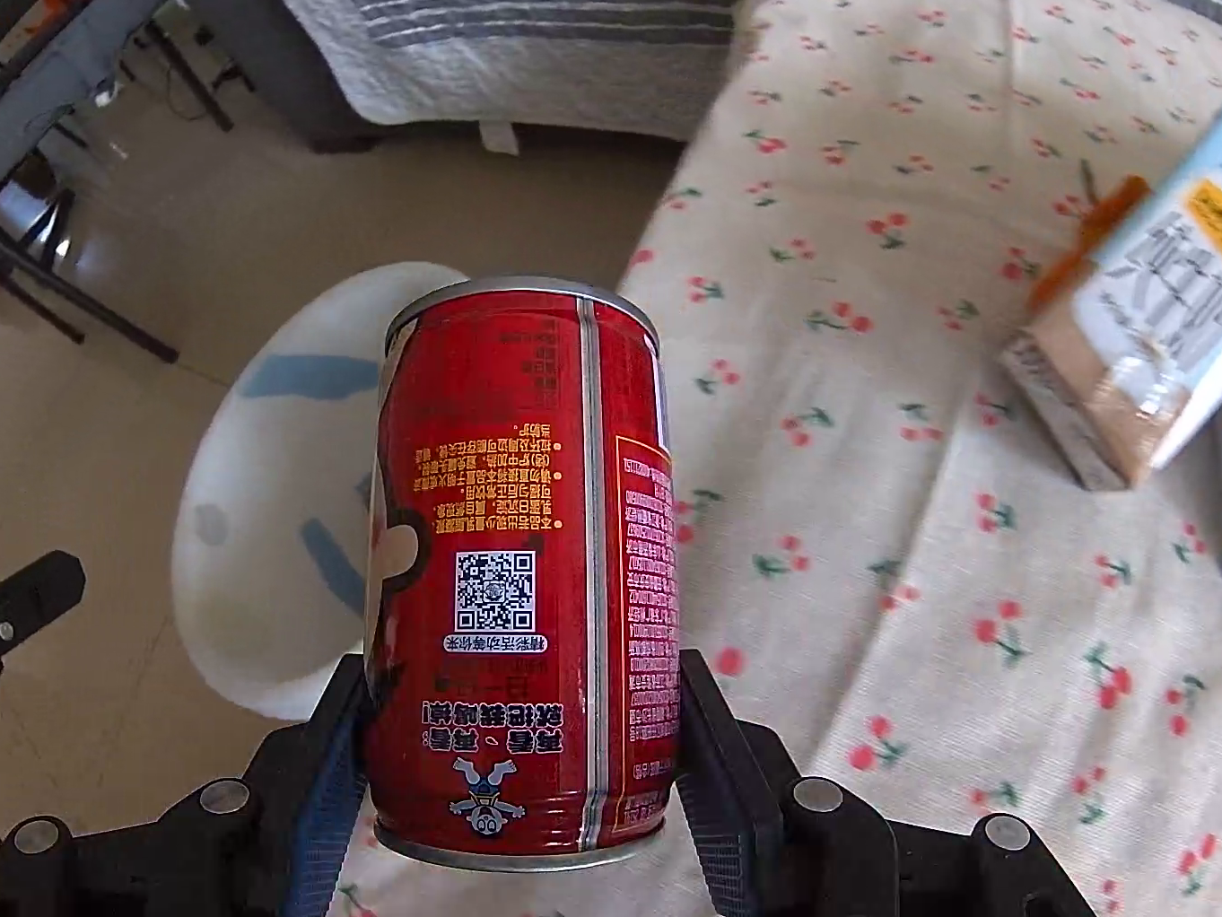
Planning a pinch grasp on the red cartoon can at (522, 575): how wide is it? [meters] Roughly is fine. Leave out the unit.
0.05

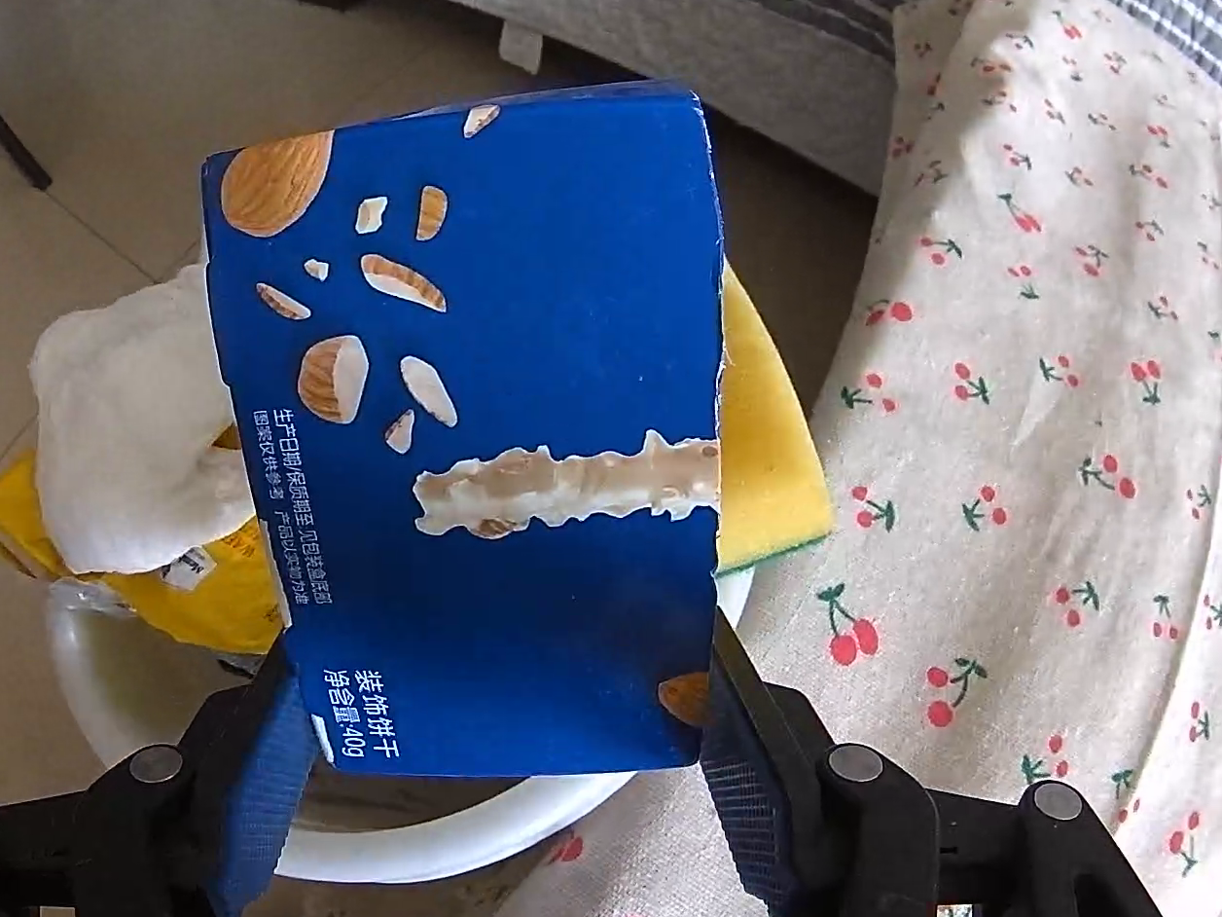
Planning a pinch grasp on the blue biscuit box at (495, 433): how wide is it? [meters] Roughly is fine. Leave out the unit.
0.06

